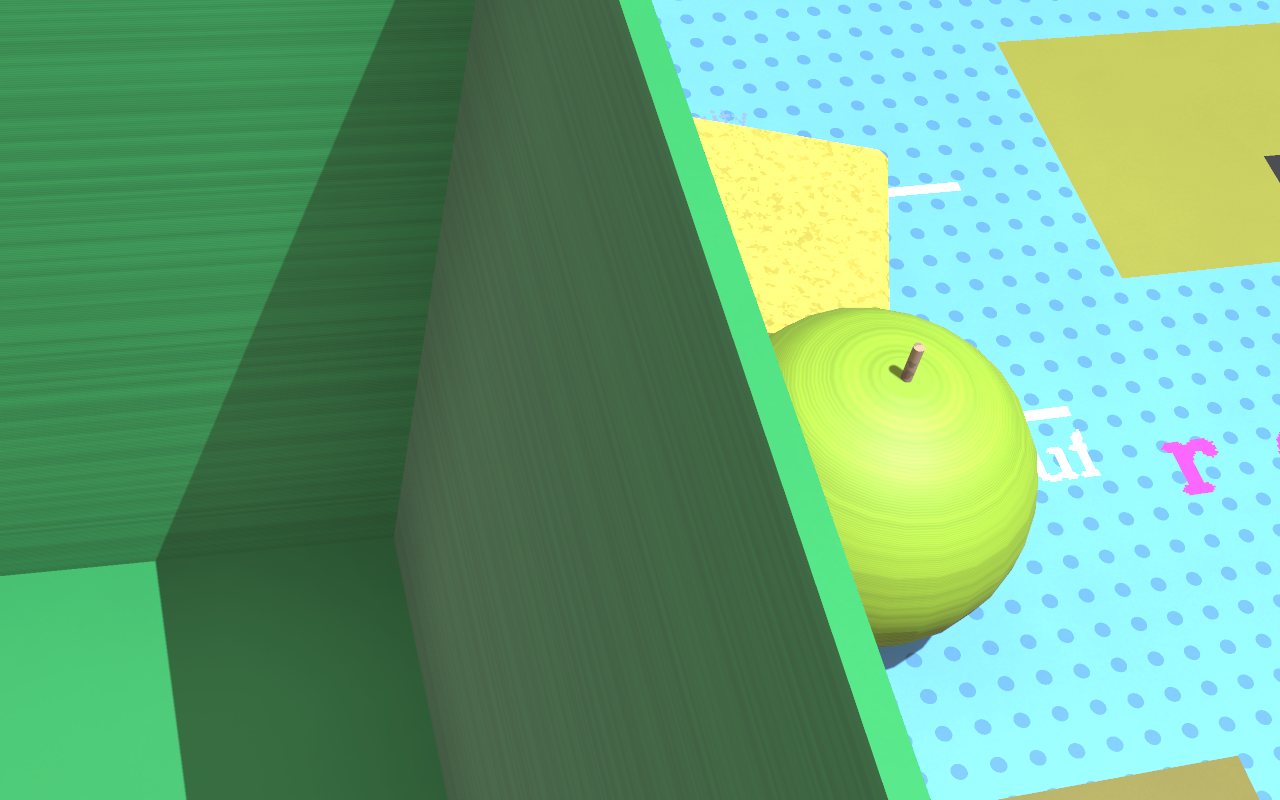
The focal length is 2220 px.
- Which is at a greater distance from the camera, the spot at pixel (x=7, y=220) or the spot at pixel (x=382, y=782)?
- the spot at pixel (x=382, y=782)
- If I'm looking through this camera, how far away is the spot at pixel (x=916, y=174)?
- 60.6 centimetres
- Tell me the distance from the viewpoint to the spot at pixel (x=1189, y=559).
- 53.7 centimetres
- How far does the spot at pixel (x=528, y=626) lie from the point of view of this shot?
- 37.4 centimetres
